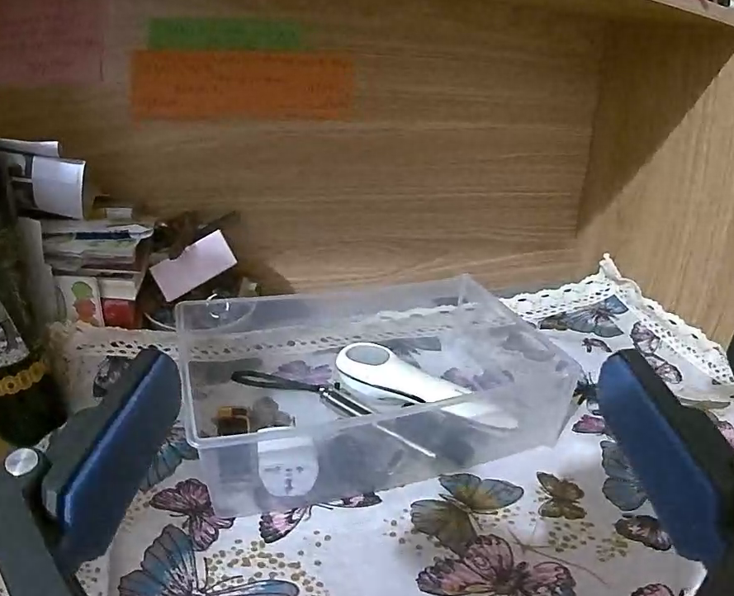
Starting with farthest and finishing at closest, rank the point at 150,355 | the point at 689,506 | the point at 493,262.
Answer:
the point at 493,262 > the point at 150,355 > the point at 689,506

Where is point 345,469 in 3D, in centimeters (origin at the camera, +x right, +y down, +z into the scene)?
(-1.4, 10.6, 29.9)

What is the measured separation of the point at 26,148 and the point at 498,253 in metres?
0.513

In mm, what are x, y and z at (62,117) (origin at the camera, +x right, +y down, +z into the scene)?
(-284, -152, 384)

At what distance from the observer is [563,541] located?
282 mm

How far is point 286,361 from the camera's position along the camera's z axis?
446mm

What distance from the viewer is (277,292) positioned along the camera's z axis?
53.5 cm

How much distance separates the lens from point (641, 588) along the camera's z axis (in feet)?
0.782

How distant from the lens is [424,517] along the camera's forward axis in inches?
11.85

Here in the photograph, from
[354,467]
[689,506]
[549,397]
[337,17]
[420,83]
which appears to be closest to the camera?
[689,506]

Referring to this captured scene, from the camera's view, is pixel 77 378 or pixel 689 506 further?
pixel 77 378

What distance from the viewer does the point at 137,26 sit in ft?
1.211

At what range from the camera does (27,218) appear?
0.298 m

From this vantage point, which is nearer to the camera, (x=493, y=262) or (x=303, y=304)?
(x=303, y=304)

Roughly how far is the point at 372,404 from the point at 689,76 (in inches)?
17.35

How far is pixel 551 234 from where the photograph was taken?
619 mm

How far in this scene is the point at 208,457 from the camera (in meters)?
0.258

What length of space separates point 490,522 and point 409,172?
35.8 cm

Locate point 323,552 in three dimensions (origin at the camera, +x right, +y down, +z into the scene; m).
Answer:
(-0.027, 0.152, 0.273)

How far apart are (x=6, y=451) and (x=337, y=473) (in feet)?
0.822

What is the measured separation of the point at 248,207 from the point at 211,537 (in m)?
0.317

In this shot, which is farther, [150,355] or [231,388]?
[231,388]

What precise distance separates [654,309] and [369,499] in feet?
1.211
